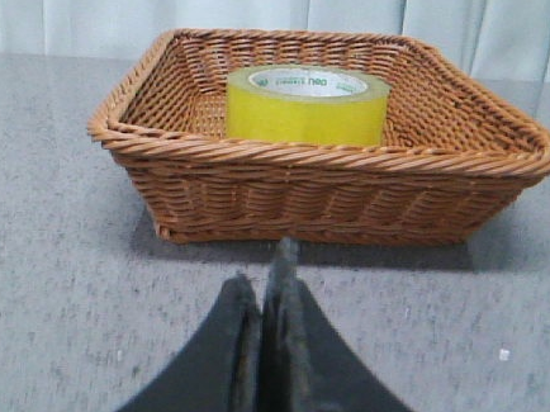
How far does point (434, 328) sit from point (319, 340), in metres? roughly 0.199m
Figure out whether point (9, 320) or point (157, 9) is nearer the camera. point (9, 320)
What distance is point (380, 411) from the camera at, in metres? roughly 0.076m
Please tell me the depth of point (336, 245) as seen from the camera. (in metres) roughly 0.345m
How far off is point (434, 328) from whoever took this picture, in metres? roughly 0.280m
